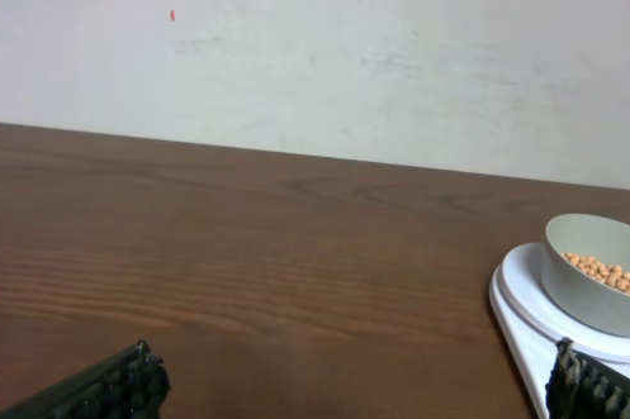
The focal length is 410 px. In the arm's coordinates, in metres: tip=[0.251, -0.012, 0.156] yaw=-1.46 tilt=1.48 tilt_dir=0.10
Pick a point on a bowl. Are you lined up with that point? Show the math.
Bowl: pixel (626, 315)
Spot straight below the gripper: below the picture
Gap right in the picture ≈ 0.203 m
Gap up in the picture ≈ 0.151 m
Picture right, in the arm's axes = (cos(yaw), sin(yaw)) = (cos(-1.46), sin(-1.46)) = (0.111, -0.994)
Picture up, in the arm's axes = (-sin(yaw), cos(yaw)) = (0.994, 0.111)
Move = gap right · picture right + gap up · picture up = 0.203 · (0.111, -0.994) + 0.151 · (0.994, 0.111) = (0.173, -0.185) m
Target = tip + move = (0.251, -0.012) + (0.173, -0.185) = (0.424, -0.197) m
Distance to move = √(0.173² + (-0.185)²) = 0.253 m
Lined up (within 0.02 m)? 0.253 ≥ 0.02, so no
